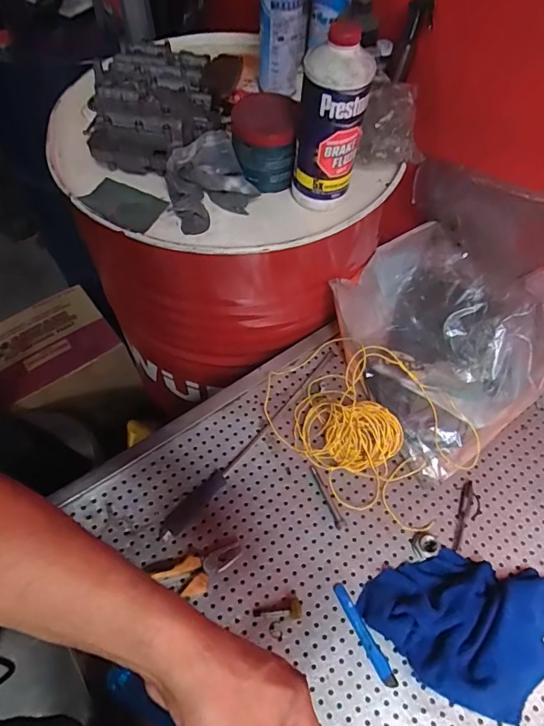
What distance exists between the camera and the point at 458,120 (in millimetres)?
855

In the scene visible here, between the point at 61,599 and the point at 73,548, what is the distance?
0.088 feet

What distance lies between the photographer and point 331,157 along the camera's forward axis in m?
0.62

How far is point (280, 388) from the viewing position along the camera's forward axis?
0.79m

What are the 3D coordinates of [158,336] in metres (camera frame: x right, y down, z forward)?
(-0.220, -0.051, 0.904)

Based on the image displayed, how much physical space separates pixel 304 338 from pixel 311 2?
0.60 m

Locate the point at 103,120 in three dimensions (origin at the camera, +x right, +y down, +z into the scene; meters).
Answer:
(-0.248, -0.357, 0.689)

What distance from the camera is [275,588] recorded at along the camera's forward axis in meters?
0.63

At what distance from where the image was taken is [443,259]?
86.7 centimetres

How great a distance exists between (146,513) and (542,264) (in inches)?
29.83

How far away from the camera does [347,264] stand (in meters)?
0.82

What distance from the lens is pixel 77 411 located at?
1.20m

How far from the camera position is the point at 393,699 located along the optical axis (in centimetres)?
57.6

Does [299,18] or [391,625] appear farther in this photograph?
[299,18]

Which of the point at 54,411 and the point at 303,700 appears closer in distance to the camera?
the point at 303,700

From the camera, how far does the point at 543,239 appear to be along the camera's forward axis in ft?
2.56

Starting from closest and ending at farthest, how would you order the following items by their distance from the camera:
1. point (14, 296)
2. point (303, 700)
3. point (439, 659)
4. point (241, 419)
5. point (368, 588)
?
point (303, 700)
point (439, 659)
point (368, 588)
point (241, 419)
point (14, 296)

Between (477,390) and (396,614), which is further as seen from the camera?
(477,390)

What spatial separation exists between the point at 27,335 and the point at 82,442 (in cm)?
32.5

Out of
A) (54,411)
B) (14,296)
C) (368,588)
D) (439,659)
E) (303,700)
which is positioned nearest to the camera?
(303,700)

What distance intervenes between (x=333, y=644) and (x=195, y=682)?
1.351ft

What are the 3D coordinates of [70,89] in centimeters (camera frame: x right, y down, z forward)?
(-35.9, -48.7, 83.2)

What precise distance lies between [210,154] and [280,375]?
0.36 meters
